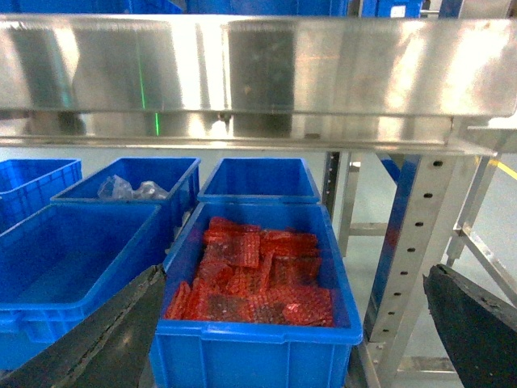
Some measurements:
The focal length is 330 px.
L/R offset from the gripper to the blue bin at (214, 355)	left: 8.6 cm
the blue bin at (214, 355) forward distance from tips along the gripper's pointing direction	22.8 cm
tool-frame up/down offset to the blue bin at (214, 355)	down: 37.7 cm
